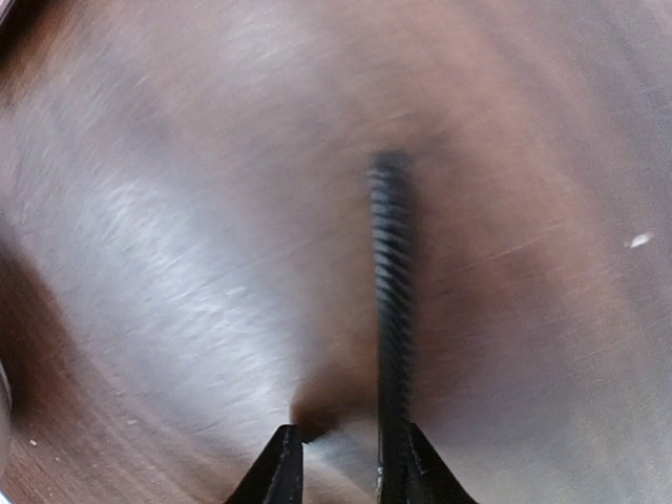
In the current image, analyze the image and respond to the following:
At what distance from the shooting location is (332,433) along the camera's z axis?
94 mm

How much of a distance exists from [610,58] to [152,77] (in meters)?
0.125

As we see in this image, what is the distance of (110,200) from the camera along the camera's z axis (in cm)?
8.7

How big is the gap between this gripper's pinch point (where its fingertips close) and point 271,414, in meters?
0.023

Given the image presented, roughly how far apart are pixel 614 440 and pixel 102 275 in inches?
7.14

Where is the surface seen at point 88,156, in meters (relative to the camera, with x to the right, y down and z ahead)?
(-0.075, -0.027, 0.085)

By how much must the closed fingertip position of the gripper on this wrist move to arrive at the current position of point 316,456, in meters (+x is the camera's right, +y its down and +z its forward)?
(-0.009, 0.009, 0.004)

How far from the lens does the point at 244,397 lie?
0.310 ft

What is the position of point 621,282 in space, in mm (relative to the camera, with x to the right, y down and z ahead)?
(79, 9, 79)

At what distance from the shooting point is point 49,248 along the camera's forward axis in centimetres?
9.2

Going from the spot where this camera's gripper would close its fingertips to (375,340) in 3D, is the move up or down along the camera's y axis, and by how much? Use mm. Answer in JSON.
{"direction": "up", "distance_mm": 32}

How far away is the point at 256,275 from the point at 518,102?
77mm

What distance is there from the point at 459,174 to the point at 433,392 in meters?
0.057

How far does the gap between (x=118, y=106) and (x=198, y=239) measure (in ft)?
0.153

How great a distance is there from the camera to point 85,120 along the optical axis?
0.083 metres

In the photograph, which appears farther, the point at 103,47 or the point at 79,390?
the point at 79,390

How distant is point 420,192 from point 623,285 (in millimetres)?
66

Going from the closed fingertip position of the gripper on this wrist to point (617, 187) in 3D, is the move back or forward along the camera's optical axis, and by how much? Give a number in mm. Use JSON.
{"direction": "back", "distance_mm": 18}

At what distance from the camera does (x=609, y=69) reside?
0.224 ft

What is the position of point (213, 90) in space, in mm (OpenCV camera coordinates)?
(-32, -40, 79)

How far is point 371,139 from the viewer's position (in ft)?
0.257

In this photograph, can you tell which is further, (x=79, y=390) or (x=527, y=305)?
(x=79, y=390)

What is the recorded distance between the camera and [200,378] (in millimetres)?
95

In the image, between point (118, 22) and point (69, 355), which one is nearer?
point (118, 22)

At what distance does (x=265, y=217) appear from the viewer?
8.4cm
